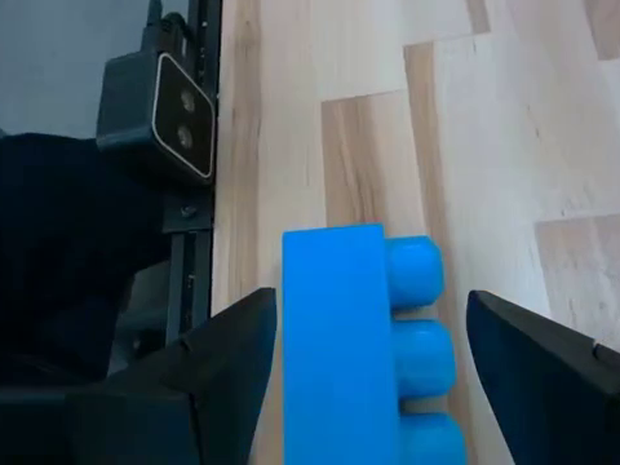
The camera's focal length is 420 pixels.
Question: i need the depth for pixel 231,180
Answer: 21.0 cm

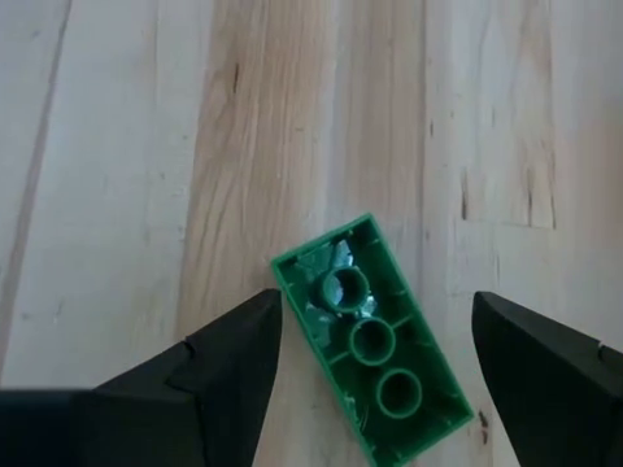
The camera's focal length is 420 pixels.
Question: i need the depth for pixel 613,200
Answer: 15.8 cm

